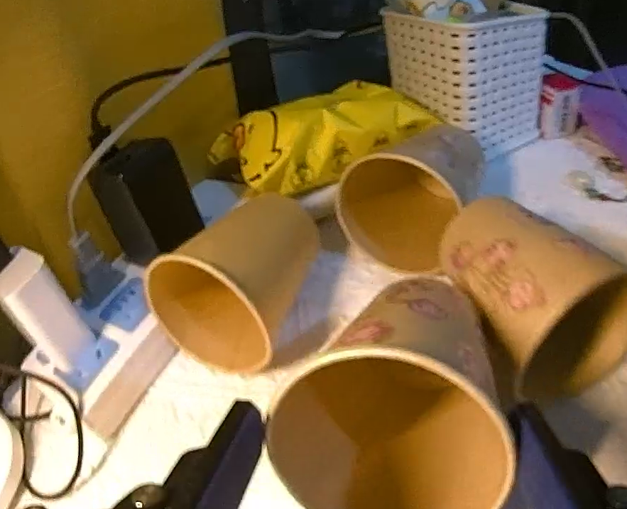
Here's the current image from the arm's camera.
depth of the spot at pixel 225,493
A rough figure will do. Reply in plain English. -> In camera coordinates, the spot at pixel 225,493 has a depth of 9 cm.
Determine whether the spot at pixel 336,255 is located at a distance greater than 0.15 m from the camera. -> yes
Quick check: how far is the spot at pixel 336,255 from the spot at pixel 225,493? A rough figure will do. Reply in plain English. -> Going straight from the spot at pixel 336,255 to the spot at pixel 225,493 covers 19 cm.
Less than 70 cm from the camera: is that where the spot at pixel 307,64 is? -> yes
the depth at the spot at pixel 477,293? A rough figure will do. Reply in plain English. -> Along the camera's viewing axis, the spot at pixel 477,293 is 17 cm out.
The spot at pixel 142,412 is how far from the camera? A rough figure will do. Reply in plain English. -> The distance from the camera to the spot at pixel 142,412 is 20 cm.
